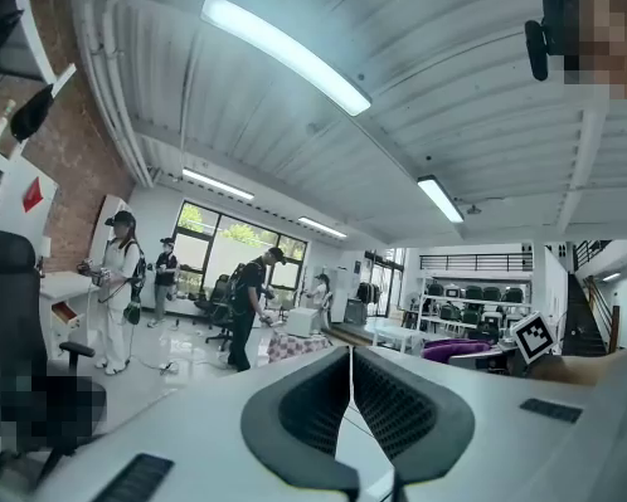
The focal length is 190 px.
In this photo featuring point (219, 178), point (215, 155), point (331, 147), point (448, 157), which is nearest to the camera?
point (448, 157)

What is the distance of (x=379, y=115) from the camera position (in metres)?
1.608

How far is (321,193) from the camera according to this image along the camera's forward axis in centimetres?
356.7

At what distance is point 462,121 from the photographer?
128.9 centimetres

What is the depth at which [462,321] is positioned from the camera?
2.774 metres

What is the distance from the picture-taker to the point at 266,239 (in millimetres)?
5659

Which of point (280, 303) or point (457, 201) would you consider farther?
point (280, 303)

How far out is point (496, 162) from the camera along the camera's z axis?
1523 millimetres

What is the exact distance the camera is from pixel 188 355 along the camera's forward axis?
2.449 metres

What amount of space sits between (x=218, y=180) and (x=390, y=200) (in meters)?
3.000

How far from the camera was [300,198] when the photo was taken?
3623mm

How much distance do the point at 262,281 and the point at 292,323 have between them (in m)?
0.742

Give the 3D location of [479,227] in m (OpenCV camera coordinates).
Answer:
(3.464, -0.553, 3.101)

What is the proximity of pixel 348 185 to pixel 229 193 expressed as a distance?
9.940ft

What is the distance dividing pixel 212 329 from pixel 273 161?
3529mm

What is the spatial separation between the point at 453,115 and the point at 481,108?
0.887 ft

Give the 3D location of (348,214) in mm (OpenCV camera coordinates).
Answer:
(776, -843, 4269)

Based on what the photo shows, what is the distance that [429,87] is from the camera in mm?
1133

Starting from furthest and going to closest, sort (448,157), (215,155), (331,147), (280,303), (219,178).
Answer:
(280,303) > (219,178) > (215,155) > (331,147) > (448,157)

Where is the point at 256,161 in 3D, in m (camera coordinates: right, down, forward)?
(-0.956, -1.438, 2.969)

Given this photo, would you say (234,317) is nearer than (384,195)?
Yes

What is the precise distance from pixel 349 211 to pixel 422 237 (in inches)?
80.61

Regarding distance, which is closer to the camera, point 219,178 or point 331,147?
point 331,147
